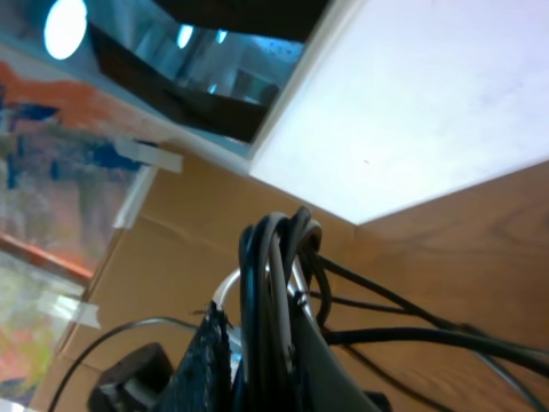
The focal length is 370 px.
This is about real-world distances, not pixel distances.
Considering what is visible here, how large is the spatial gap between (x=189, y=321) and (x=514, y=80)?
815 mm

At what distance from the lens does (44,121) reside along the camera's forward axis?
36.90 inches

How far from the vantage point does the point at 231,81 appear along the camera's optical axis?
777 mm

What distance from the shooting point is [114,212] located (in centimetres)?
93.9

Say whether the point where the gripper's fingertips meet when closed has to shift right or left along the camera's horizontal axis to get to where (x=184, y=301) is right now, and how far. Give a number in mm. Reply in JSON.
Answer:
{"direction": "left", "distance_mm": 223}

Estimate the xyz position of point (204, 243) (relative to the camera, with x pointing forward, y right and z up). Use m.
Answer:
(0.980, -0.189, -0.099)

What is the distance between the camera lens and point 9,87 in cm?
93.1

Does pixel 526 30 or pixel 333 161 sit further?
pixel 333 161

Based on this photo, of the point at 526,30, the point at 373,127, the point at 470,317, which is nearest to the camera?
the point at 526,30

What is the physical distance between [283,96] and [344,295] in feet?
1.735

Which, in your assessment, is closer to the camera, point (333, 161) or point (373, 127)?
point (373, 127)

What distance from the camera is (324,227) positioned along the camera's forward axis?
3.527 ft

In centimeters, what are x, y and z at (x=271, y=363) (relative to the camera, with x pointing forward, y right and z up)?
(7.2, -0.1, -3.0)

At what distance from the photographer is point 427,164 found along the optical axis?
0.684 m

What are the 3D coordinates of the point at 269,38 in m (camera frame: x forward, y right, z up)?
(0.619, -0.009, 0.280)

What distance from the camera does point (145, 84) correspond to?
0.924 metres

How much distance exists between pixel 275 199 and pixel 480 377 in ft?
2.166

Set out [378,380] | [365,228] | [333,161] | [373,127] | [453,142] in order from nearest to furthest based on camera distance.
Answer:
1. [453,142]
2. [373,127]
3. [378,380]
4. [333,161]
5. [365,228]

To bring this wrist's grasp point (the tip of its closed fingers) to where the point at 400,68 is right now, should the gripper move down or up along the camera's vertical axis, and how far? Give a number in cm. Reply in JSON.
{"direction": "up", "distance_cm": 21.6}

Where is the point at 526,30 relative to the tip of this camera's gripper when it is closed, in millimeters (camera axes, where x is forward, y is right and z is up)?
(302, 265, 214)

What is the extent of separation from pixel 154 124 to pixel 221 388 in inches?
40.54

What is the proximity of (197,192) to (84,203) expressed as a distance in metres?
0.294

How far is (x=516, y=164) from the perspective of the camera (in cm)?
59.4

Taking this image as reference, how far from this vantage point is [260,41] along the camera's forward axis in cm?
63.3

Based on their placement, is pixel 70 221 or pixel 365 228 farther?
pixel 365 228

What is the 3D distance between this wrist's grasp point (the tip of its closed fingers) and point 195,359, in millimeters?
25

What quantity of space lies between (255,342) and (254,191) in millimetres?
972
